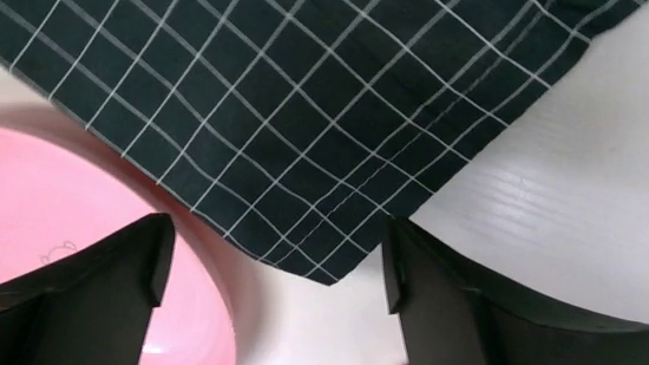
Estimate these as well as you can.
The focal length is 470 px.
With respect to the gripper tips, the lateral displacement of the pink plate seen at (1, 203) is 144 millimeters left.
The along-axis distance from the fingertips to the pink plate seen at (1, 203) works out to 54 millimeters.
